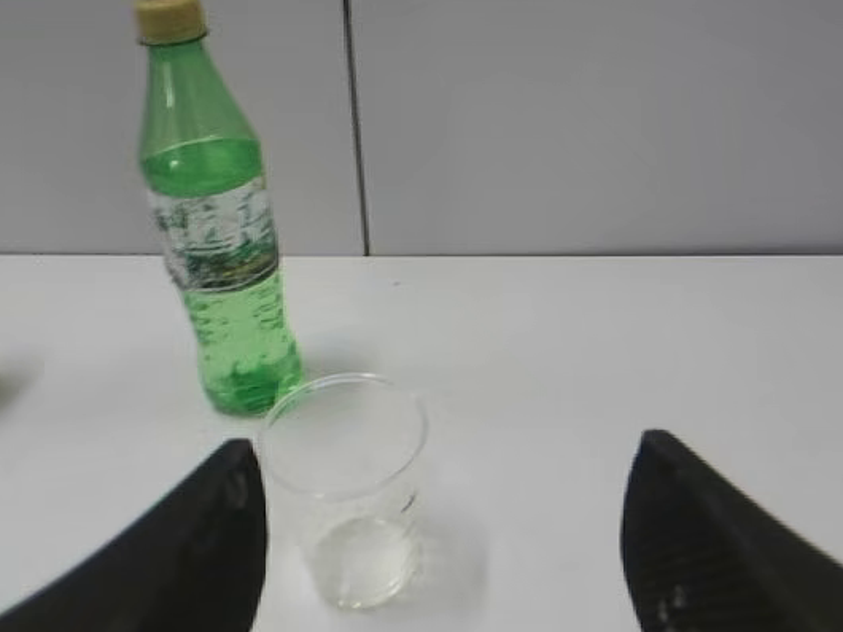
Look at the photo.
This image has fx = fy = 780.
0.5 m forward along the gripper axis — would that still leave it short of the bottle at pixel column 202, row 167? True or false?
false
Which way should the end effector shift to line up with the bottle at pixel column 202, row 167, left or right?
left
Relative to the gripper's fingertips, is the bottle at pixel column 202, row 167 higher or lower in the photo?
higher
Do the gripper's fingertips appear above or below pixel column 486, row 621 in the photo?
above
